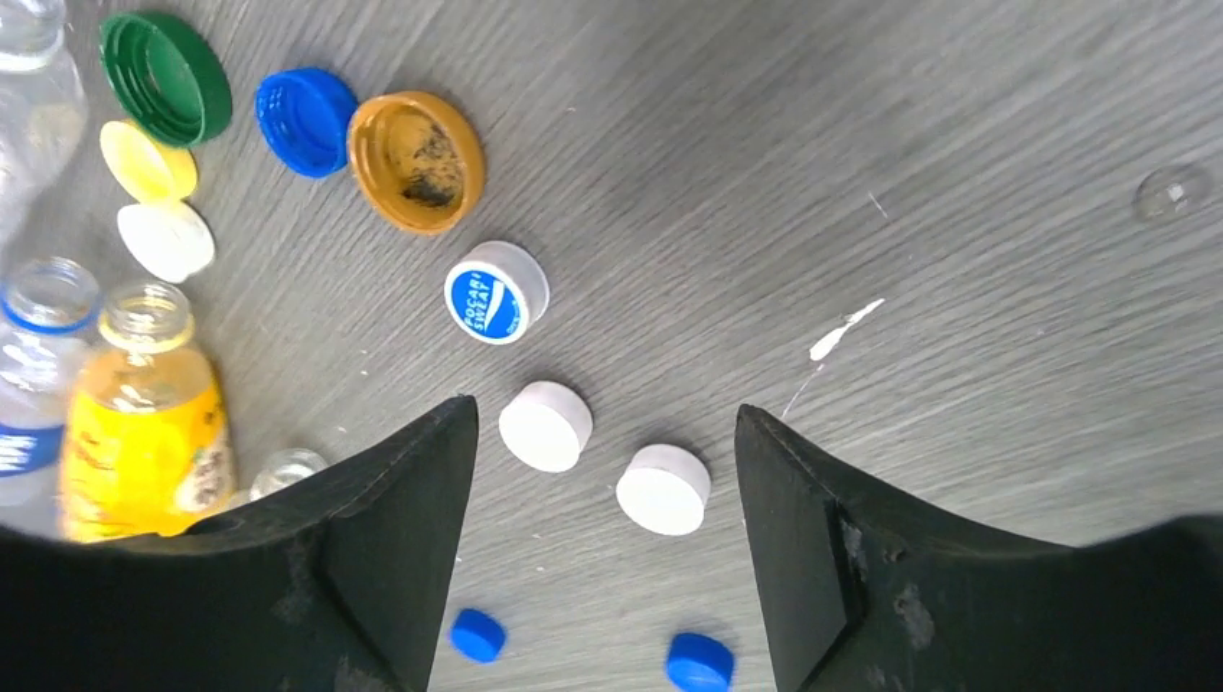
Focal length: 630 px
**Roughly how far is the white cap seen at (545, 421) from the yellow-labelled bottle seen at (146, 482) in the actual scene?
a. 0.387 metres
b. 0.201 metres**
b

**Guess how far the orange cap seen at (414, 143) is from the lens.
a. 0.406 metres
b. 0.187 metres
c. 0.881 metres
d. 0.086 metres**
b

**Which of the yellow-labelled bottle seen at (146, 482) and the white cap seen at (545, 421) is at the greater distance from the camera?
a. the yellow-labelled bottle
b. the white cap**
a

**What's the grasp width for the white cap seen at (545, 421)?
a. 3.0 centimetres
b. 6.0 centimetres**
a

